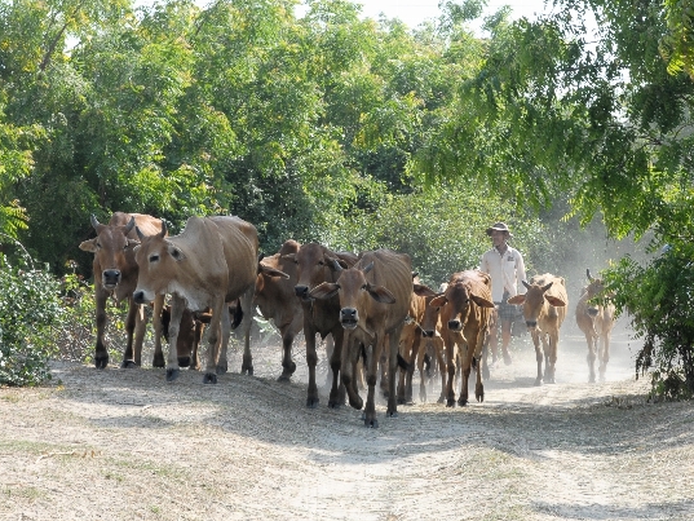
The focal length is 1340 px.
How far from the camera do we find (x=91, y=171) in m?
23.2

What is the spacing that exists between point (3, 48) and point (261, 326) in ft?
23.2

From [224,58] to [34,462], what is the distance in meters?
17.2

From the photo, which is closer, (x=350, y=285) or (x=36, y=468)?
(x=36, y=468)

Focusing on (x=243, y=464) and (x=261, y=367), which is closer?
(x=243, y=464)

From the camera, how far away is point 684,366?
17.8m

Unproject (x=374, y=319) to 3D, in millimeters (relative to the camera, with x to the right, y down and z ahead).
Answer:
(299, 653, 14772)

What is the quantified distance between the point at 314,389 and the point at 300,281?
1436mm

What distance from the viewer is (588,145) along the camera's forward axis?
16604 millimetres

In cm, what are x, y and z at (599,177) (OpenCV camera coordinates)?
(311, -102, 1651)

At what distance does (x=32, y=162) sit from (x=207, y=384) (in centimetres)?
826

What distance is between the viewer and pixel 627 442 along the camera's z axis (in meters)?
13.4

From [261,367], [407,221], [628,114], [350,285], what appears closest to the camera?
[350,285]

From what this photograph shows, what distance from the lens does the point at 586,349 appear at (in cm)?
3585

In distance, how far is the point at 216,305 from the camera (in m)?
16.3

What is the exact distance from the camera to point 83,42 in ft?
81.9

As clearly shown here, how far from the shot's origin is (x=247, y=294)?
18.0 meters

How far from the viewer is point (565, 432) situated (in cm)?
1440

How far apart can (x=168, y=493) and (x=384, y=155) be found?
25.7 meters

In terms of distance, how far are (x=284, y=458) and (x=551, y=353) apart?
1407 centimetres

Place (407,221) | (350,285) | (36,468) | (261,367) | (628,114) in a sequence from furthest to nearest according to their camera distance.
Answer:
(407,221) > (261,367) > (628,114) > (350,285) > (36,468)

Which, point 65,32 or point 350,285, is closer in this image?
point 350,285

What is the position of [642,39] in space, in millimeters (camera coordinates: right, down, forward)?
(3352, -2502, 15103)
